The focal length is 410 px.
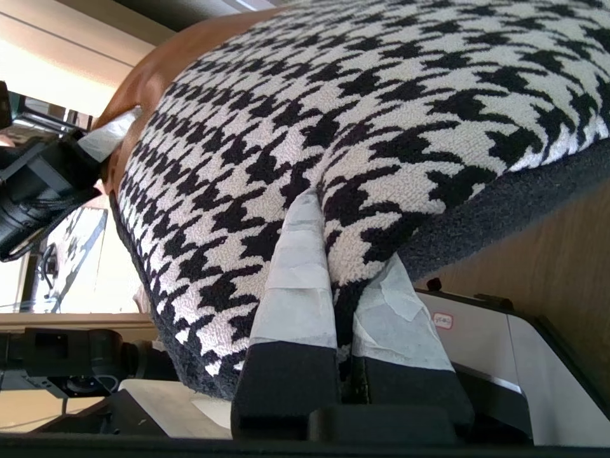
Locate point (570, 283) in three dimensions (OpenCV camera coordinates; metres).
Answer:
(0.456, 0.093, 0.713)

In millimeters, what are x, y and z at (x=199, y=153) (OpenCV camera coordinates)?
(-52, -37, 199)

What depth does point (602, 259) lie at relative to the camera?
0.693 m

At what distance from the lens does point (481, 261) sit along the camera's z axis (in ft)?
2.734

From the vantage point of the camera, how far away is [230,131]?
0.630 feet

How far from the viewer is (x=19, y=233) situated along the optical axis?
381mm

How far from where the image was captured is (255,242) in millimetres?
151

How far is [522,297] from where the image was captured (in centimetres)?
76.3

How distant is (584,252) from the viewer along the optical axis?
0.715m

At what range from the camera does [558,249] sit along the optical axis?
29.34 inches

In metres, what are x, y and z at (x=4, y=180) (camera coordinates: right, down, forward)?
(-0.280, -0.045, 0.370)

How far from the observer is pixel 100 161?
368 millimetres
